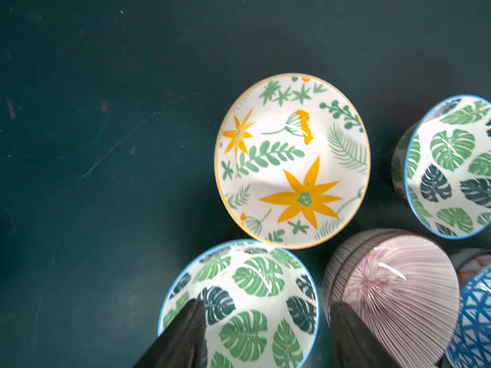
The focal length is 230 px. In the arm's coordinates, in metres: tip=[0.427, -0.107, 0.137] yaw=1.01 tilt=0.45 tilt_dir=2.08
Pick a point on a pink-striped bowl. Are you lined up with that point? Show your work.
Pink-striped bowl: at (400, 293)
Spot straight below the gripper: (245, 248)
Gap right in the image ≈ 0.153 m
Gap up in the image ≈ -0.059 m
Image right, in the arm's axes = (cos(yaw), sin(yaw)) = (cos(1.01), sin(1.01)) = (0.532, 0.847)
Image up, in the arm's axes = (-sin(yaw), cos(yaw)) = (-0.847, 0.532)
Move = gap right · image right + gap up · image up = 0.153 · (0.532, 0.847) + (-0.059) · (-0.847, 0.532) = (0.131, 0.098) m
Goal = tip + move = (0.427, -0.107) + (0.131, 0.098) = (0.558, -0.009) m
Distance to move = √(0.131² + 0.098²) = 0.164 m
Lined up (within 0.02 m)? 0.164 ≥ 0.02, so no
